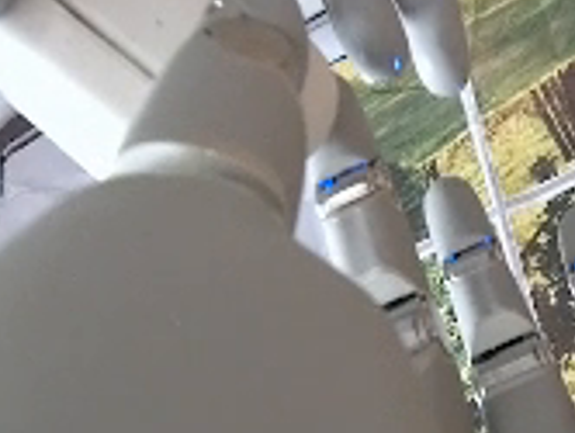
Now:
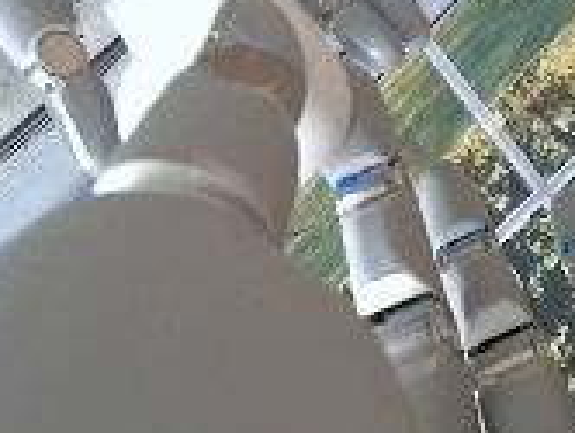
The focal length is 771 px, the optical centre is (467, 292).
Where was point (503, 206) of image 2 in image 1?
out of view
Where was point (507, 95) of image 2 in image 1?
out of view
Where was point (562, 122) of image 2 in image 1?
out of view
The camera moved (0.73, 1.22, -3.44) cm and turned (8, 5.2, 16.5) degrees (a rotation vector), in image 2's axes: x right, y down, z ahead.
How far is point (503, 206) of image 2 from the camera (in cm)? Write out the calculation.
Same point in image 1: out of view, so can't triangulate
Depth by eye: about 59.4 cm
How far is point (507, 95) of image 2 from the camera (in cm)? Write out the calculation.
Same point in image 1: out of view, so can't triangulate
Depth by eye: about 62.1 cm
